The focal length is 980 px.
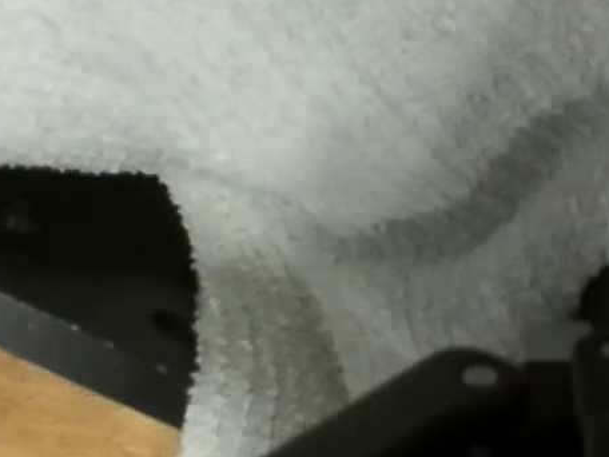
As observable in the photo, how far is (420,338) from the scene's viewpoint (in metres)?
0.157

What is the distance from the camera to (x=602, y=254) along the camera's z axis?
5.93 inches

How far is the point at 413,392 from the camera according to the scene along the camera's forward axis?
0.384ft

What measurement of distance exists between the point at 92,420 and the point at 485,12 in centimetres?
23.8

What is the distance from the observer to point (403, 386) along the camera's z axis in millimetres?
118

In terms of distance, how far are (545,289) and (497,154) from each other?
0.023 meters

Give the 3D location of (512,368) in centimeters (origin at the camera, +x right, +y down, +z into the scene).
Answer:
(2.7, 1.8, 12.5)

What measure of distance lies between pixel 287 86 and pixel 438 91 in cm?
2.4

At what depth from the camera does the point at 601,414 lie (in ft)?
0.342

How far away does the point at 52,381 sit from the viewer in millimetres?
338

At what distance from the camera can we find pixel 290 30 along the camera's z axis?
154mm

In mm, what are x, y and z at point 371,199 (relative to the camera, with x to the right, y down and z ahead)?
(11, -5, 160)

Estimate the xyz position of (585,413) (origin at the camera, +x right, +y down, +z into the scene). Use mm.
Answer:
(31, 21, 106)

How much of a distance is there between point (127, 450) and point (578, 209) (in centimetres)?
23.5

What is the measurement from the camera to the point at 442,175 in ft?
0.513

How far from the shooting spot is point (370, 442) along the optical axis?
4.24 inches
